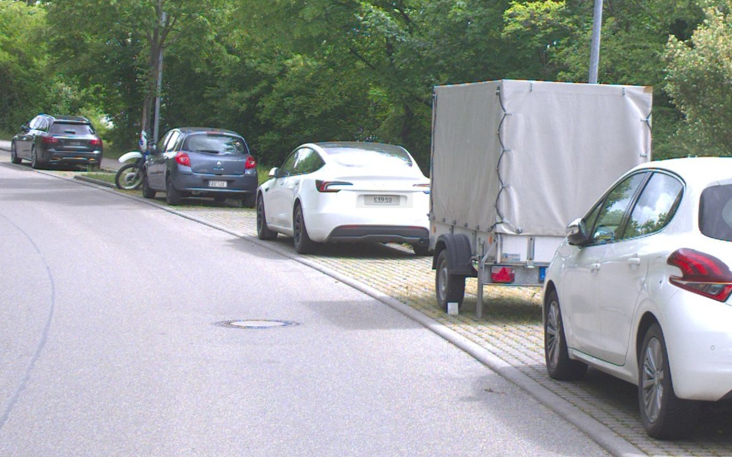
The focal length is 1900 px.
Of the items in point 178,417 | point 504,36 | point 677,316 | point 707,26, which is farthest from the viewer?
point 504,36

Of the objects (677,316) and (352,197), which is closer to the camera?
(677,316)

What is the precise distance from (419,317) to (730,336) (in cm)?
752

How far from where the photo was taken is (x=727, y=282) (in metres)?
9.49

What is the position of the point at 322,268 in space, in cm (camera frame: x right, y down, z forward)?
(-51, 47, 2256)

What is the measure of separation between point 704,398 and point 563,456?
32.2 inches

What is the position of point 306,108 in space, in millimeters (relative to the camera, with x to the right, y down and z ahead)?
(-1553, -3154, 49886)

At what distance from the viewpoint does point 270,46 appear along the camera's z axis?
1693 inches

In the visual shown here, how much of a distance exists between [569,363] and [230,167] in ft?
77.9

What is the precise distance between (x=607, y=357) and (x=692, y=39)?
55.9 feet

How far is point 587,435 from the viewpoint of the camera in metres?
10.3

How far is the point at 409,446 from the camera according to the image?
1001 centimetres

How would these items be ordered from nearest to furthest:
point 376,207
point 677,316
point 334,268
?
point 677,316 → point 334,268 → point 376,207

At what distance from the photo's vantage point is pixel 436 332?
15.6 metres

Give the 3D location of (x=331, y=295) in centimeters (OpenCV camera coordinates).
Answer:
(-34, 67, 1889)

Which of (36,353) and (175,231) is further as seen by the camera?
(175,231)

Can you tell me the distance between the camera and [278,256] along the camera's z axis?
24.6 metres

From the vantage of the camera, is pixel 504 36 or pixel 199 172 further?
pixel 199 172

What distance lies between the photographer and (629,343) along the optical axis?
10686mm

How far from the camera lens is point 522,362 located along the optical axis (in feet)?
44.4

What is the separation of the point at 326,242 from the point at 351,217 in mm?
676

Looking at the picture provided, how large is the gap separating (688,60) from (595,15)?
7103 mm

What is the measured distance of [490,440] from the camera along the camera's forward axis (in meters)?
10.2
